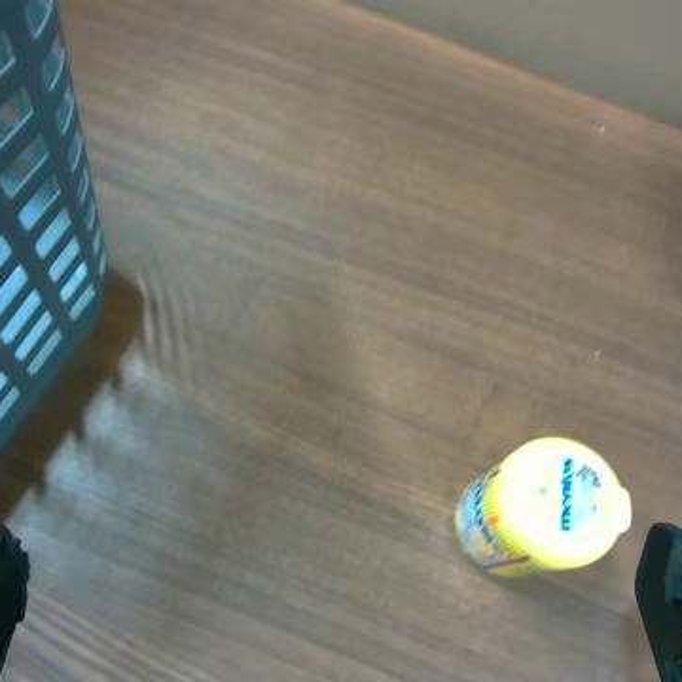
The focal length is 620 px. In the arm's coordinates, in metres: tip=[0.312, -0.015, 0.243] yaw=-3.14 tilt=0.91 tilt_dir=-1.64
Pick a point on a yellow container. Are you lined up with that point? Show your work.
Yellow container: pixel (544, 508)
Where the gripper would land if lowered straight down: (282, 617)
Offset right in the image ≈ 0.109 m
Offset up in the image ≈ 0.042 m
Image right, in the arm's axes = (cos(yaw), sin(yaw)) = (cos(-3.14), sin(-3.14)) = (-1.000, -0.002)
Image up, in the arm's axes = (-sin(yaw), cos(yaw)) = (0.002, -1.000)
Move = offset right · image right + offset up · image up = 0.109 · (-1.000, -0.002) + 0.042 · (0.002, -1.000) = (-0.109, -0.042) m
Goal = tip + move = (0.312, -0.015) + (-0.109, -0.042) = (0.203, -0.057) m
Length of the move = √((-0.109)² + (-0.042)²) = 0.117 m
Lined up (within 0.02 m)? 0.117 ≥ 0.02, so no
